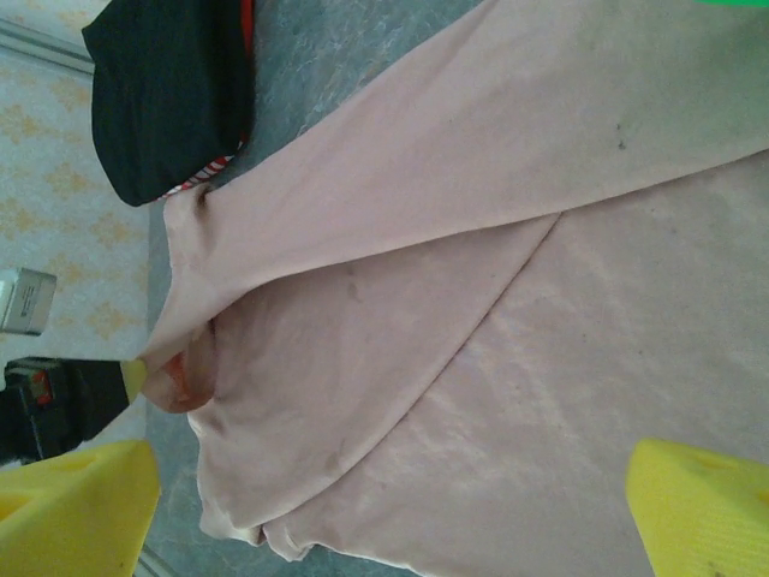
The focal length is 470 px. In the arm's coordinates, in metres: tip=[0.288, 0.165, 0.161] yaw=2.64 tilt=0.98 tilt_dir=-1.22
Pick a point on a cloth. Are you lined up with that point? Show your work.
Cloth: pixel (495, 277)
Spot straight below the gripper: (656, 400)
Error right in the image ~ -0.073 m
Error up in the image ~ 0.058 m
Image right, in the arm's axes = (cos(yaw), sin(yaw)) = (cos(2.64), sin(2.64)) = (-0.877, 0.481)
Image up, in the arm's axes = (-sin(yaw), cos(yaw)) = (-0.481, -0.877)
Move = error right * image right + error up * image up = -0.073 * (-0.877, 0.481) + 0.058 * (-0.481, -0.877) = (0.036, -0.086) m
Target = tip + move = (0.288, 0.165) + (0.036, -0.086) = (0.324, 0.079) m
Distance to move = sqrt(0.036**2 + (-0.086)**2) = 0.093 m
Lined up (within 0.02 m)? 0.093 >= 0.02, so no
